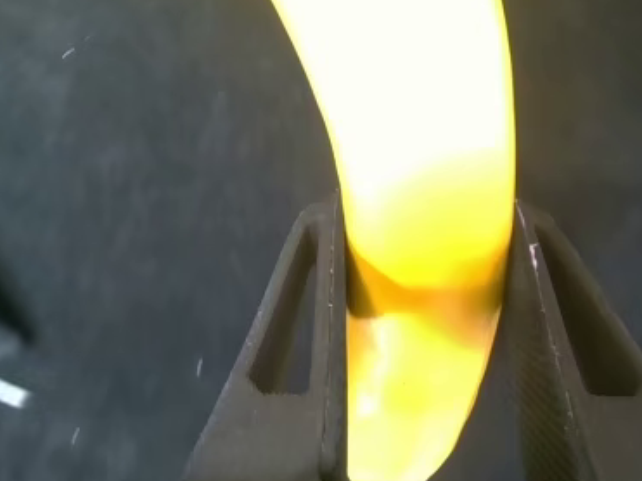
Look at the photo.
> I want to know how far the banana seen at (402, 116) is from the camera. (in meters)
approximately 0.095 m
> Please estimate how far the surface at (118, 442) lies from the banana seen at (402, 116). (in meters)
approximately 0.178 m
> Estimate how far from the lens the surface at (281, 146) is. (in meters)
approximately 0.157 m
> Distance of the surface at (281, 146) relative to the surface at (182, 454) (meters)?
approximately 0.128 m
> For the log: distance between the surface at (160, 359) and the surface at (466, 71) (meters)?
approximately 0.146 m
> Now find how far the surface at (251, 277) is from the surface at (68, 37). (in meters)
approximately 0.081 m
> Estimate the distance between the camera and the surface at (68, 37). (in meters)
approximately 0.150 m
